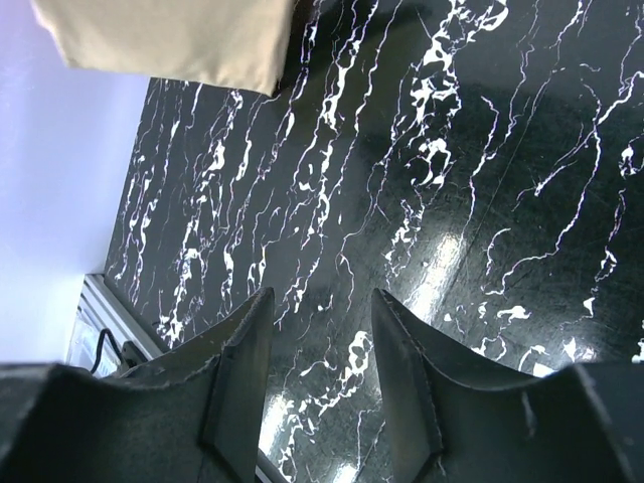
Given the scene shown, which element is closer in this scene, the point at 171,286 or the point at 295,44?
the point at 295,44

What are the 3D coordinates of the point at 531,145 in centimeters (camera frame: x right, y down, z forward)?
(15.6, -7.6, 29.6)

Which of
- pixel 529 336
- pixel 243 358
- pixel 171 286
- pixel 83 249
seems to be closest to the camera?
pixel 243 358

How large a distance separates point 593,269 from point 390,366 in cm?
23.2

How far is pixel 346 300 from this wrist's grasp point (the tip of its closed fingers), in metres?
0.249

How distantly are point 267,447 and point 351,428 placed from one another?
0.129m

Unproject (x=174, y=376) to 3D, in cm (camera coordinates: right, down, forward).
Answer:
(-2.7, 2.3, 6.9)

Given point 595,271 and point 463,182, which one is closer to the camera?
point 595,271

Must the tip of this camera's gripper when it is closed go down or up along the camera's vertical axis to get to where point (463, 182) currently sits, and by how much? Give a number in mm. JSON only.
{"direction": "up", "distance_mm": 72}

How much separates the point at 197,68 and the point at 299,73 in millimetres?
111

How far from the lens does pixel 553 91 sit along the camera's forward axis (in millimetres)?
289

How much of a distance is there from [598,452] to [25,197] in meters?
0.804

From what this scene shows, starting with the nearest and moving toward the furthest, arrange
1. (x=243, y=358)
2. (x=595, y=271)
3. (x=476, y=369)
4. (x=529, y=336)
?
(x=476, y=369)
(x=243, y=358)
(x=595, y=271)
(x=529, y=336)

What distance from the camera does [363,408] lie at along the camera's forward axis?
0.378 meters

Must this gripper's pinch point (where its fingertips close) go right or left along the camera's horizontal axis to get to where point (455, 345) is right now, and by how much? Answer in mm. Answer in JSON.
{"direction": "right", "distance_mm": 31}

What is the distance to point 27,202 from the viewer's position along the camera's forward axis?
2.121 feet

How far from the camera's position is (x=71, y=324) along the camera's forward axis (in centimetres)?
79.9

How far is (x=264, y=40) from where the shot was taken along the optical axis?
0.403m

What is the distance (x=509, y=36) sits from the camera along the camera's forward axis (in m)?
0.309

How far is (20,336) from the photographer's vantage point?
738mm

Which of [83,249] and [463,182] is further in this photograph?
[83,249]

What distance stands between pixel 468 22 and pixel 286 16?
0.585ft

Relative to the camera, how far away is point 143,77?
2.161 feet

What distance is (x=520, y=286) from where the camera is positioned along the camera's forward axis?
298 millimetres

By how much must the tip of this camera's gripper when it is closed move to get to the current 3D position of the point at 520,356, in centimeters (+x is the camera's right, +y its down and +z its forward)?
(14.9, 6.5, 14.7)

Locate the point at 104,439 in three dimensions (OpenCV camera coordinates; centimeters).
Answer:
(-2.5, 2.2, 4.3)

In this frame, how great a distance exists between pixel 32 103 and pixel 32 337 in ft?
1.454
